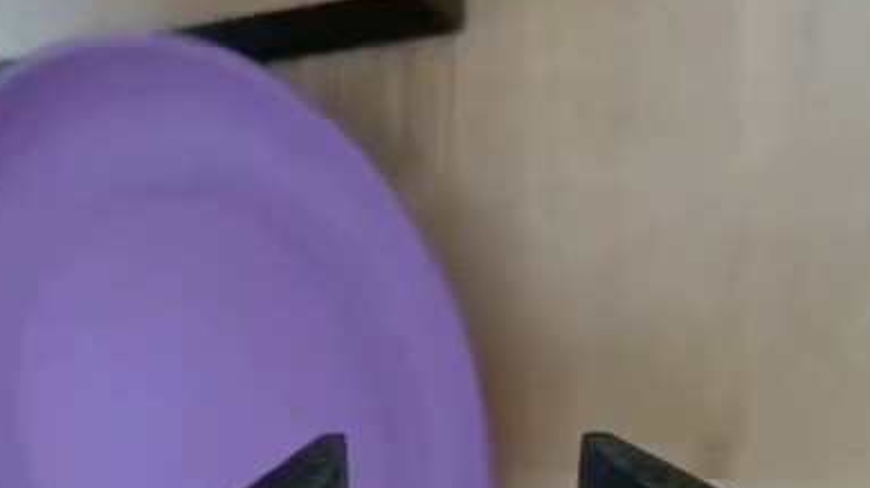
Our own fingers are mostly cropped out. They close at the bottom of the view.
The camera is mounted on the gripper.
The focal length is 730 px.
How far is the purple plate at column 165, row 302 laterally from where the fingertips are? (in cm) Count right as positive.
-7.5
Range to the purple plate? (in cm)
19.8
